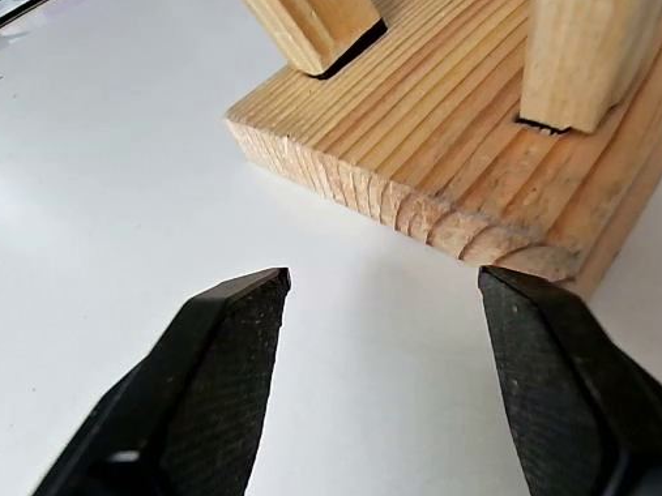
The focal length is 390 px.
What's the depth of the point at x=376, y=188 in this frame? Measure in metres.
It's 0.137m away.

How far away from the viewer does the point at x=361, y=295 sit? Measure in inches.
Depth: 5.1in.

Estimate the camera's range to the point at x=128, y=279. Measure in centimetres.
17.0cm from the camera.

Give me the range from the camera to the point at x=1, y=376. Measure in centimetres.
Estimated at 15.9cm.

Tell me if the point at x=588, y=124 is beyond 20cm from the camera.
No.

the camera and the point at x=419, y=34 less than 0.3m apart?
Yes.

